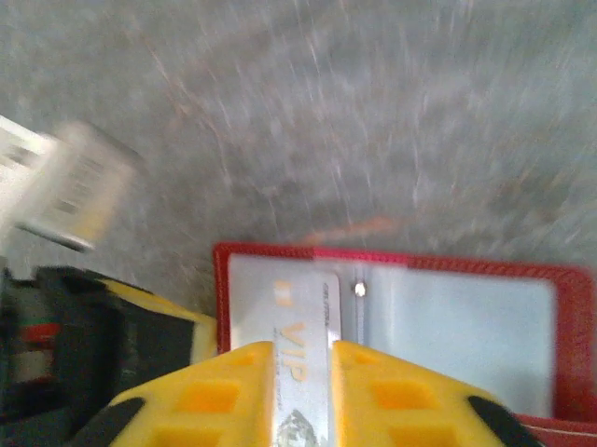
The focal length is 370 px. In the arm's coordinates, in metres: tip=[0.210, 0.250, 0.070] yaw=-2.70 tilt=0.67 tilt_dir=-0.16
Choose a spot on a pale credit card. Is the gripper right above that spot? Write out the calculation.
Pale credit card: pixel (300, 321)
Where the gripper would land: (390, 295)
Error right in the picture: about -0.039 m
Error up in the picture: about -0.016 m
Picture right, in the arm's axes = (cos(yaw), sin(yaw)) = (cos(-2.70), sin(-2.70)) = (-0.904, -0.427)
Picture up, in the arm's axes = (-sin(yaw), cos(yaw)) = (0.427, -0.904)
Move = error right * picture right + error up * picture up = -0.039 * (-0.904, -0.427) + (-0.016) * (0.427, -0.904) = (0.028, 0.031) m
Goal = tip + move = (0.210, 0.250) + (0.028, 0.031) = (0.238, 0.281) m
Length of the move = sqrt(0.028^2 + 0.031^2) = 0.042 m
Lined up (within 0.02 m)? 0.042 >= 0.02, so no
